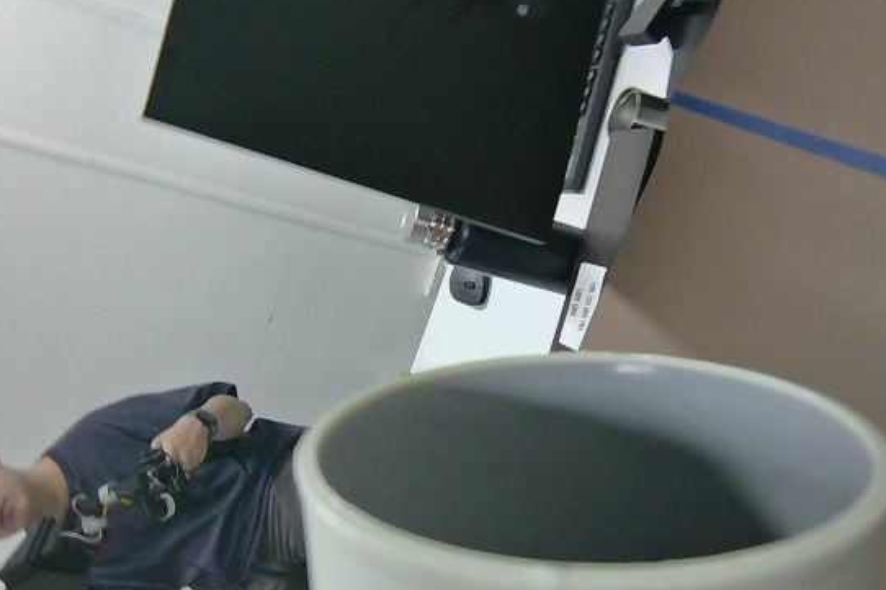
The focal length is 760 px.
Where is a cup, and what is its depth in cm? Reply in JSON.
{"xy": [587, 525], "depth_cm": 15.5}
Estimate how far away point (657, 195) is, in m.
0.557
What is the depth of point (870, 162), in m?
0.386
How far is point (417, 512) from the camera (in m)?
0.141
